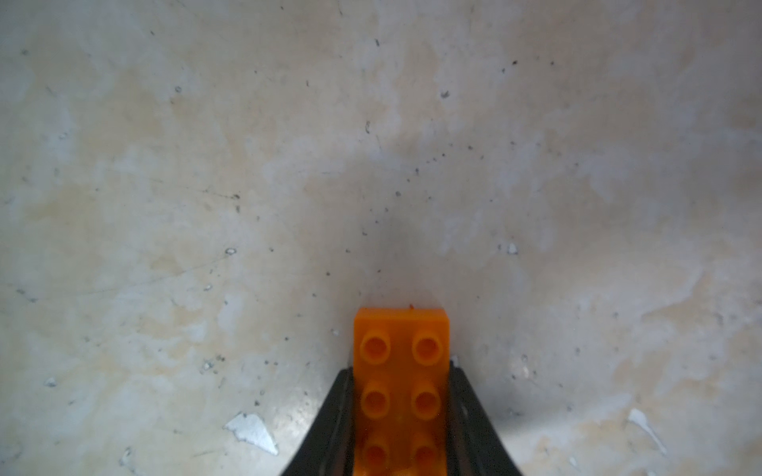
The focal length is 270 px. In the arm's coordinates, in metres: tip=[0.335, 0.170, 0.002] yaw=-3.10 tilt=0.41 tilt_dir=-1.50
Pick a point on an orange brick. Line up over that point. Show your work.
Orange brick: at (400, 364)
Where the gripper would land: (393, 384)
Error right in the image ≈ 0.003 m
Error up in the image ≈ 0.015 m
Image right, in the arm's axes = (cos(yaw), sin(yaw)) = (cos(-3.10), sin(-3.10)) = (-0.999, -0.042)
Image up, in the arm's axes = (-sin(yaw), cos(yaw)) = (0.042, -0.999)
Move = error right * image right + error up * image up = 0.003 * (-0.999, -0.042) + 0.015 * (0.042, -0.999) = (-0.002, -0.015) m
New position = tip + move = (0.335, 0.170) + (-0.002, -0.015) = (0.333, 0.155) m
Length of the move = sqrt((-0.002)^2 + (-0.015)^2) = 0.015 m
Lined up already (within 0.02 m)? 0.015 < 0.02, so yes
